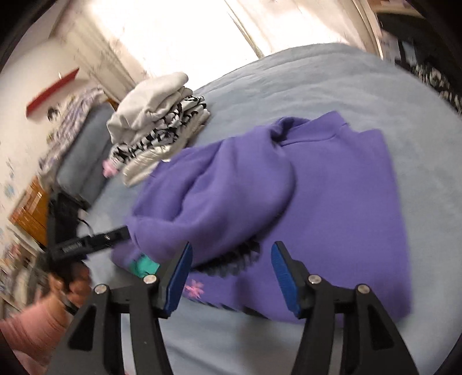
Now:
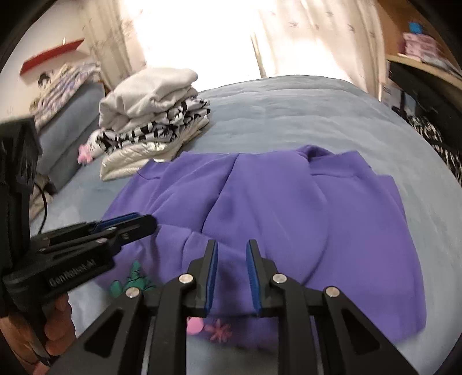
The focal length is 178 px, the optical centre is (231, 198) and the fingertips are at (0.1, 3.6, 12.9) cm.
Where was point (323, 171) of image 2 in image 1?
[299, 139]
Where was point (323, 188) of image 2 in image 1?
[293, 156]
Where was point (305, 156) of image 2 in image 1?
[280, 129]
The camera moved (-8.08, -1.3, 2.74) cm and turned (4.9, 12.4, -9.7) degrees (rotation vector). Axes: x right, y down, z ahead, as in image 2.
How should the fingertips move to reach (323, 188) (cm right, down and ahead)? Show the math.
Same point in image 1: (293, 156)
Lens distortion: significant, but it mostly cancels in the depth
With the camera's turn undone = (293, 156) rotated by (-4.9, -12.4, 9.7) degrees = (256, 181)
Shift in x = 256 - 323 = -67 px
Pixels from centre = 256 - 231 = 25 px
Depth = (focal length · move right - pixels from centre · move ahead) / shift = (178 · (-8.08) - 25 · 2.74) / (-67) = (-1438.24 - 68.5) / (-67) = -1506.74 / (-67) = 22.5 cm
Right of the camera ≈ 12.9 cm
Down from the camera ≈ -1.4 cm
From the fingertips = (right, down, depth) - fingertips = (12.9, -1.4, 22.5) - (0.1, 3.6, 12.9) = (12.8, -5.0, 9.6) cm
Between the fingers? no
